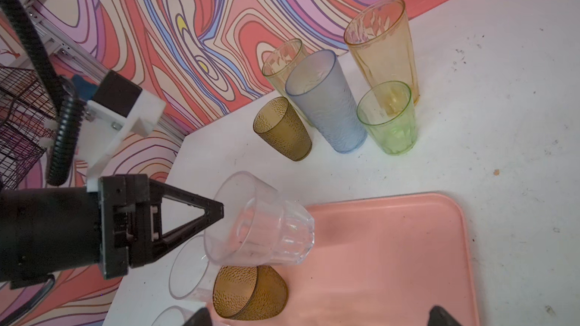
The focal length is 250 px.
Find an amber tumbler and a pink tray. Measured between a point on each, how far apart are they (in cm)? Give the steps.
Amber tumbler: at (279, 126), depth ≈ 40.6 cm
Pink tray: at (386, 265), depth ≈ 30.2 cm
Gap in the image plane ≈ 22.7 cm
Depth gap = 40.6 - 30.2 = 10.4 cm
Straight-line distance = √(gap in the image plane² + depth gap²) = √(22.7² + 10.4²) = 25.0 cm
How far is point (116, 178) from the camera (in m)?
0.18
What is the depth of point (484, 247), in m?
0.26
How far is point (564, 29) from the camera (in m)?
0.34
